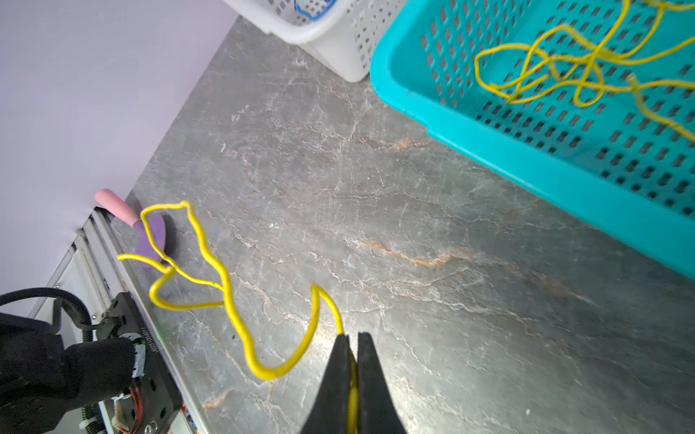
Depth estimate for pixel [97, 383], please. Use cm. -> Approx. 26.2 centimeters.
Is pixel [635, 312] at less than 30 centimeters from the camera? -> Yes.
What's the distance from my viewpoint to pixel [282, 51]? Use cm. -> Approx. 36.8 centimeters.
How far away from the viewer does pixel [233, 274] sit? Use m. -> Approx. 0.296 meters.
